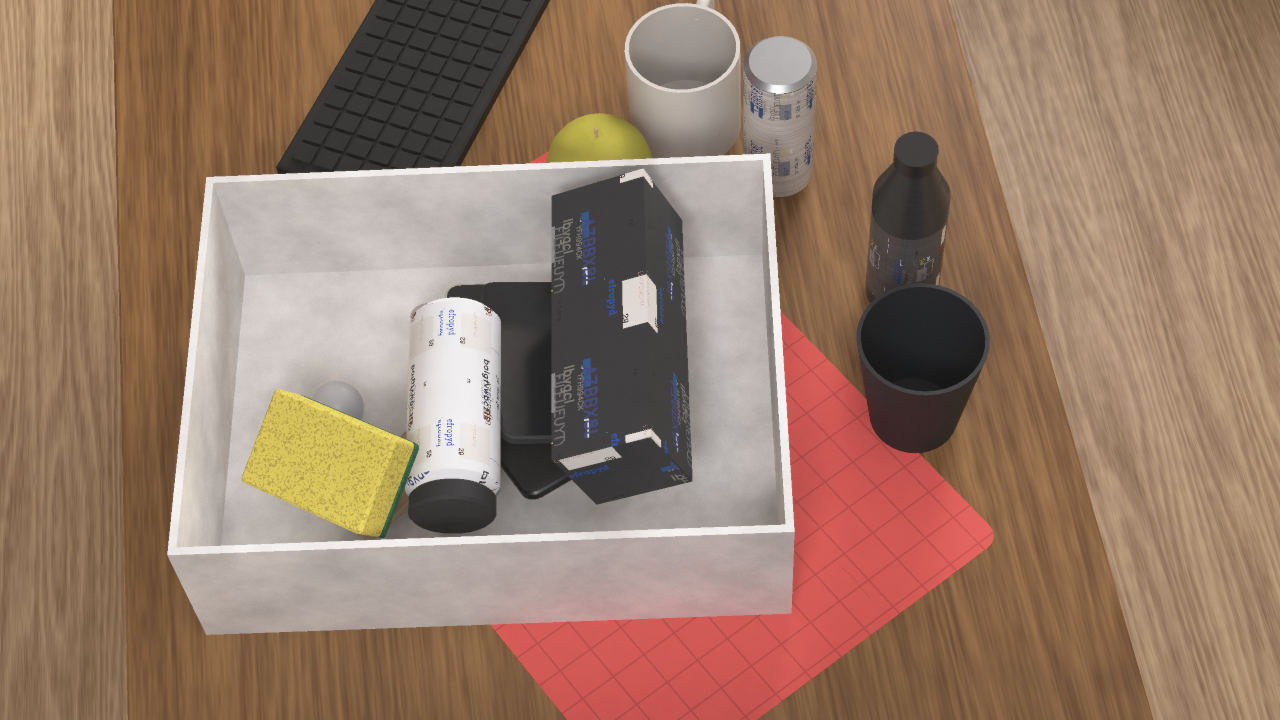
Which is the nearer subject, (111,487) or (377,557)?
(377,557)

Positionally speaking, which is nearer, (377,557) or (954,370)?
(377,557)

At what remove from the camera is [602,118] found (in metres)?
1.653

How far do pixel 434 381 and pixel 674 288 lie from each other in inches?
6.98

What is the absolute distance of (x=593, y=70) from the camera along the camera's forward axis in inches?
69.60

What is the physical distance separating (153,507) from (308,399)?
0.543 feet

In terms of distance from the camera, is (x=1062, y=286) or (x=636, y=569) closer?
(x=636, y=569)

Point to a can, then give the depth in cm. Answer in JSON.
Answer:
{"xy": [781, 110], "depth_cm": 159.9}

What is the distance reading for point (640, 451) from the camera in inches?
56.19

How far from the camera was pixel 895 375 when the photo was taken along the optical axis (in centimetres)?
159.3

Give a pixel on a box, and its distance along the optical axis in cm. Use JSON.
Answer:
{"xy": [619, 339], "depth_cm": 146.1}

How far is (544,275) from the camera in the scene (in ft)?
5.450

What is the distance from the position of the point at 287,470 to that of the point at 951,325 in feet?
1.526

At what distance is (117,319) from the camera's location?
2.448 metres

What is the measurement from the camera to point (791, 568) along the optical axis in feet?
4.762

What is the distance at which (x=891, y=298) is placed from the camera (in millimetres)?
1526

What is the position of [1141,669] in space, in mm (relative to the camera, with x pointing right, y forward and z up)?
(492, 2178, -303)

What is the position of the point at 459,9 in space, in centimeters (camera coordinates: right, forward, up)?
(-14.5, 178.5, 28.2)

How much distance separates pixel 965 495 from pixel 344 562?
1.432 ft
